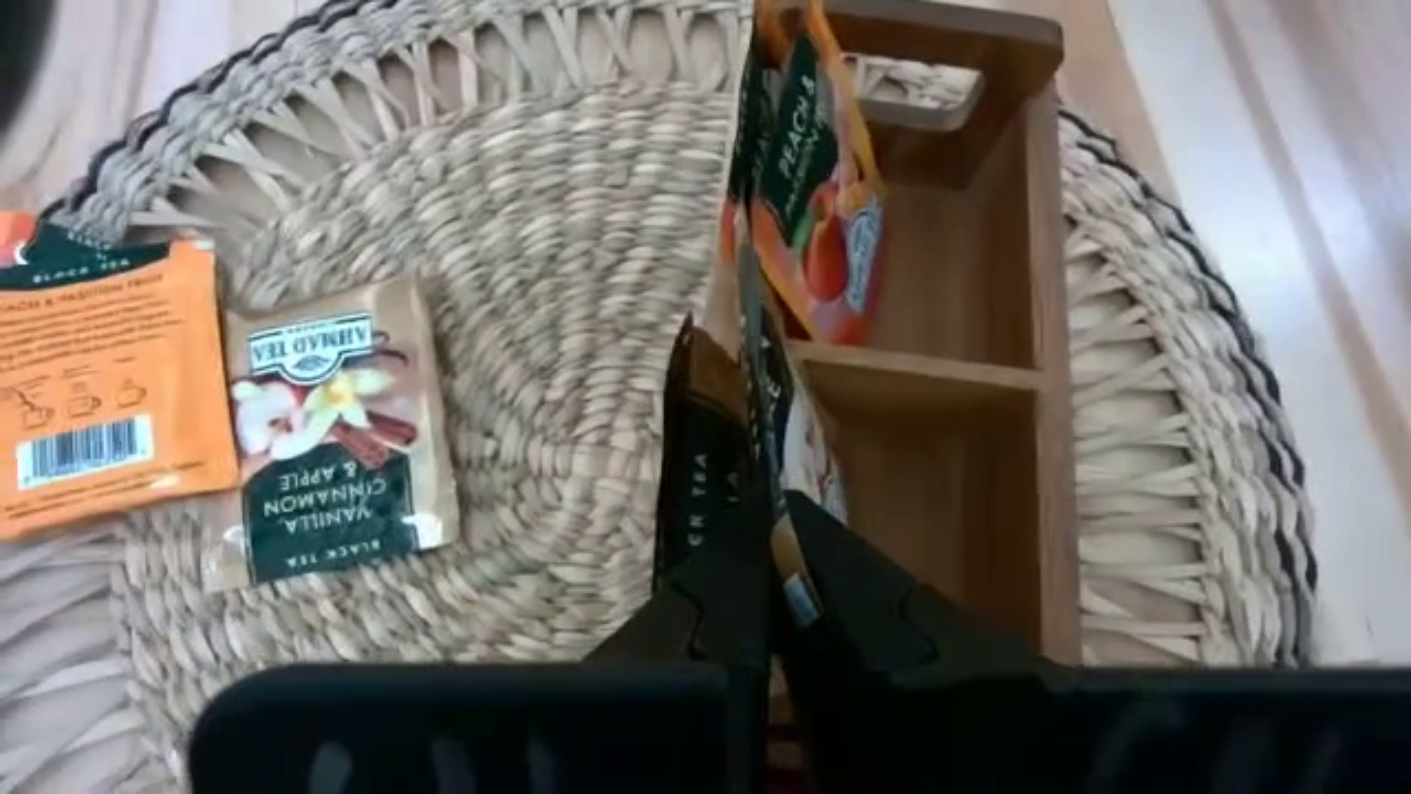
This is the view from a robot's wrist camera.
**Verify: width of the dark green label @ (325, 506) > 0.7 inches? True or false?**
true

